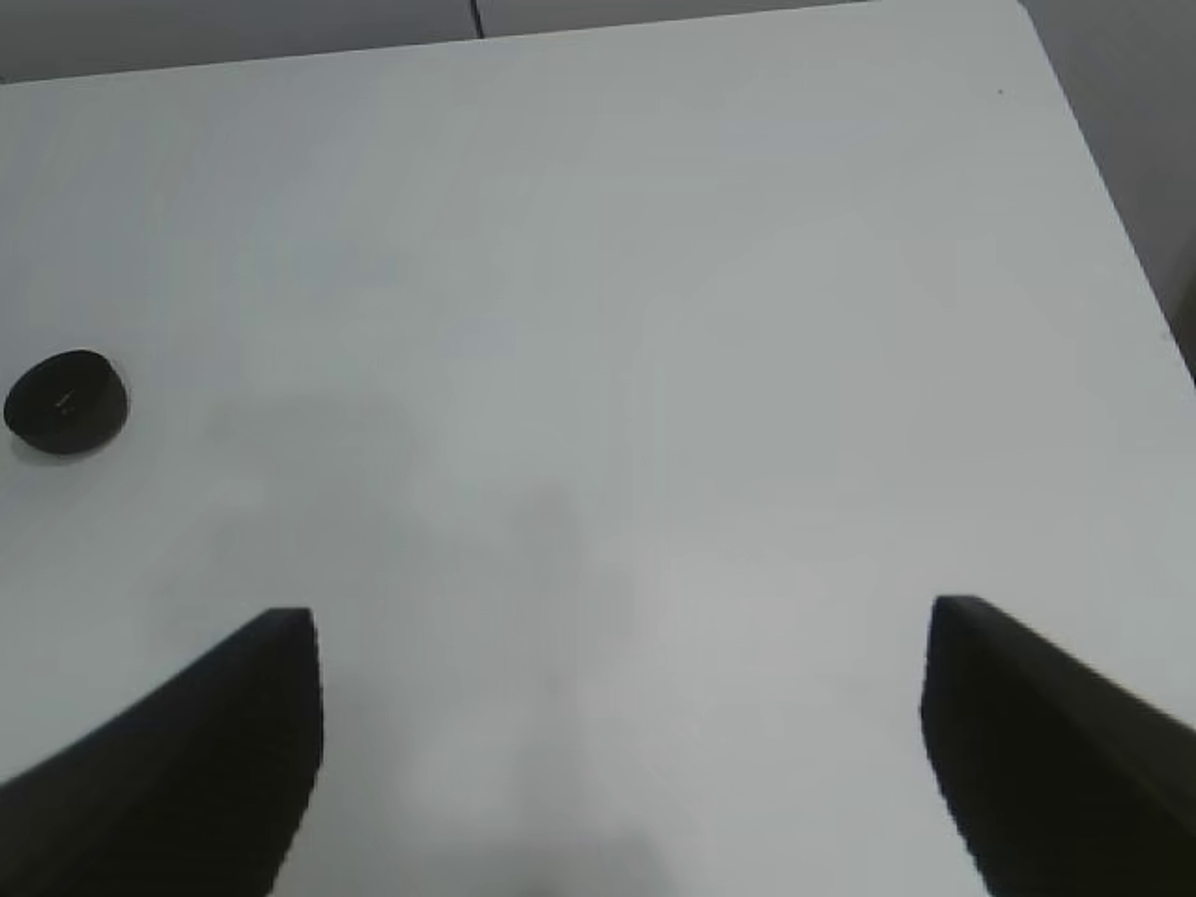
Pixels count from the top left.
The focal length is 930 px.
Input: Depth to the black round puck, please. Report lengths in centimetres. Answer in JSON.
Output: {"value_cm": 42.2}
